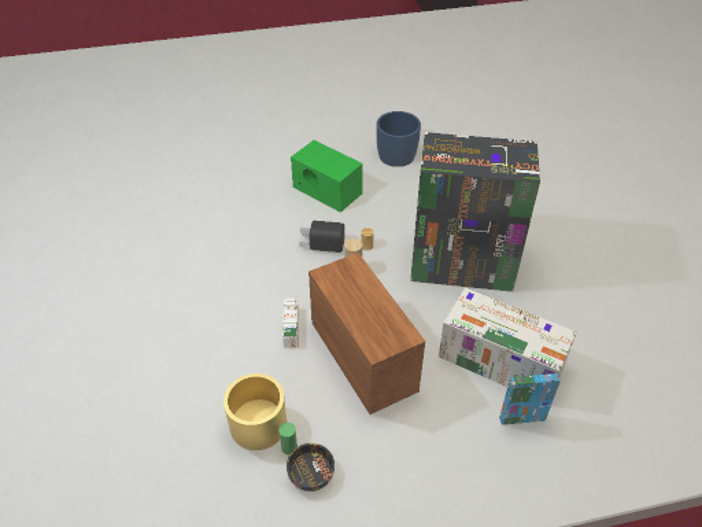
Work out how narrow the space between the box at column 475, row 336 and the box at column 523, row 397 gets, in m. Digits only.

0.014

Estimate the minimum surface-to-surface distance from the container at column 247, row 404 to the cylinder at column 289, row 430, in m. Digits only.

0.005

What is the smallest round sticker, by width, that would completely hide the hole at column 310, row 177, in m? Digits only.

0.030

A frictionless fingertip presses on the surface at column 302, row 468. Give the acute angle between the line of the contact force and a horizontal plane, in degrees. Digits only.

90

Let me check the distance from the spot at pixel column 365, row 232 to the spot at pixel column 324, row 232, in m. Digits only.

0.060

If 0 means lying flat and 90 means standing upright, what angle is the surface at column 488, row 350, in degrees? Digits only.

89

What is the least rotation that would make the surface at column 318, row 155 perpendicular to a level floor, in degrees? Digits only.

90

